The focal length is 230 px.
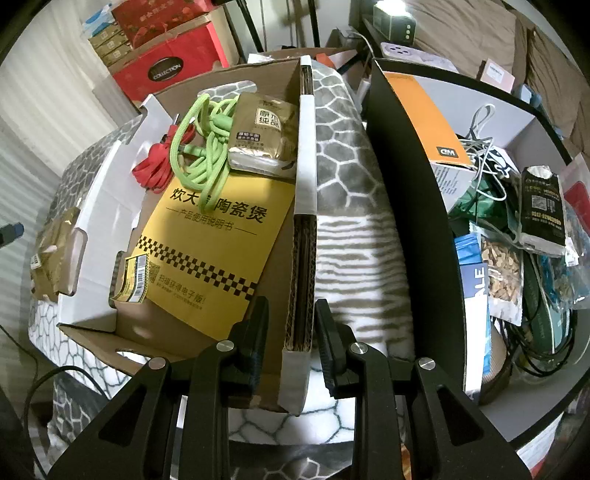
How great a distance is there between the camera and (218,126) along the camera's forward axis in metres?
0.165

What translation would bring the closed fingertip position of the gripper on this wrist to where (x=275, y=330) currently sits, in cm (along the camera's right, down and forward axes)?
(-1.0, 1.5, 0.3)

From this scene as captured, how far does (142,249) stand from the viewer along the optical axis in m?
0.169

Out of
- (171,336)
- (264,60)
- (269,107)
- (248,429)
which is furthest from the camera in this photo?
(264,60)

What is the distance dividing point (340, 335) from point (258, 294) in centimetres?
6.8

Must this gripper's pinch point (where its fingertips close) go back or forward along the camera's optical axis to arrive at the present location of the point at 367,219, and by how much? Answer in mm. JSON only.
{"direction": "forward", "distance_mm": 25}

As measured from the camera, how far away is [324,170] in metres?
0.175

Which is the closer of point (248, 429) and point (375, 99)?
point (248, 429)

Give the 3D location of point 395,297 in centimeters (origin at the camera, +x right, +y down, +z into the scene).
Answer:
(6.8, 3.3, 13.1)

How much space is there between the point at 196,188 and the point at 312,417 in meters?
0.180

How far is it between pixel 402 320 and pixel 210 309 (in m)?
0.125

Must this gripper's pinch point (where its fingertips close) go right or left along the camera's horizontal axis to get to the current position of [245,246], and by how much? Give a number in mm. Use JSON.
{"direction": "left", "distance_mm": 31}

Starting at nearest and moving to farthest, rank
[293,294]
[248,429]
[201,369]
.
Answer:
[201,369]
[293,294]
[248,429]

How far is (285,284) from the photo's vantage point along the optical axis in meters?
0.141

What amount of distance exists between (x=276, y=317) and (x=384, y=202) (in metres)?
0.113

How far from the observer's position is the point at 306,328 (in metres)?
0.080

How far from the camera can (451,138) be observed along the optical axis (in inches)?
4.44

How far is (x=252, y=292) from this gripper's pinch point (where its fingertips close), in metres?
0.028

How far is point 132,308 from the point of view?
151 millimetres

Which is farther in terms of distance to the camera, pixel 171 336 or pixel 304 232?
pixel 171 336

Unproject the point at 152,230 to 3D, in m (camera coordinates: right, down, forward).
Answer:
(-0.120, -0.013, 0.174)

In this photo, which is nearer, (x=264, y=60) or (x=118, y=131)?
(x=118, y=131)

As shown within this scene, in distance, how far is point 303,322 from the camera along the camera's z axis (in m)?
0.081

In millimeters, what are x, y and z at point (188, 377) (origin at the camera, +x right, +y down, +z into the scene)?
(-35, 46, 64)

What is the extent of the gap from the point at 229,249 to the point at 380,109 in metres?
0.175

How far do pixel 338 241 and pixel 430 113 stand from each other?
0.125m

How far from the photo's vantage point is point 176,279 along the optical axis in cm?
15.2
